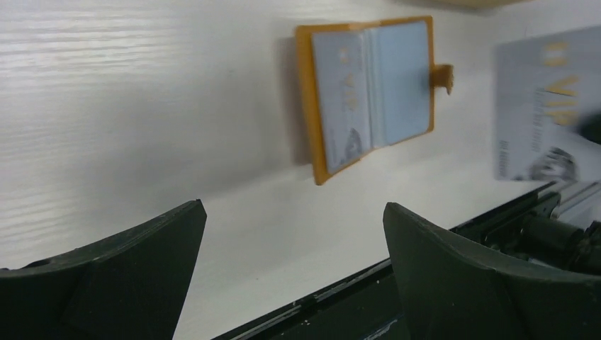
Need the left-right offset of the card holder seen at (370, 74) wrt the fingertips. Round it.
right: 0.05m
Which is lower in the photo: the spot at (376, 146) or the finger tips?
the finger tips
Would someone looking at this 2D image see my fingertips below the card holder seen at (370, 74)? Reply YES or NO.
YES
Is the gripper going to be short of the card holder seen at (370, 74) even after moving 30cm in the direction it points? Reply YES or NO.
NO
